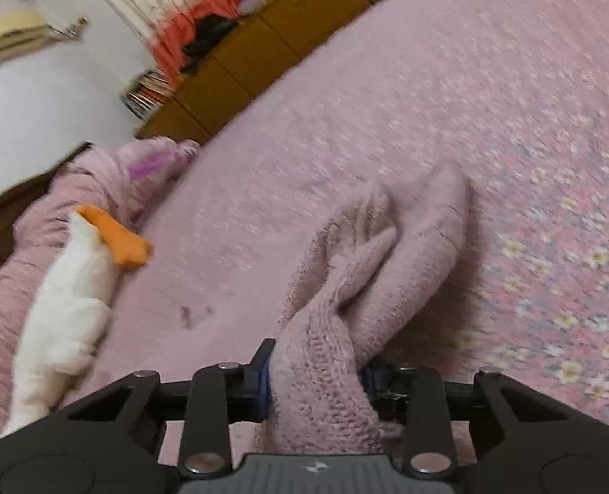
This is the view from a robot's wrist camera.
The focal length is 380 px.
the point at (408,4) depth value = 80.7 cm
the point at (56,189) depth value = 116.2 cm
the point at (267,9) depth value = 207.1 cm
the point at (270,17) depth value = 210.1 cm
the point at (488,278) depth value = 16.9 cm
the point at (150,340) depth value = 47.9 cm
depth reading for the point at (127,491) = 4.4 cm
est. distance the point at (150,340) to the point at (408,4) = 94.0 cm
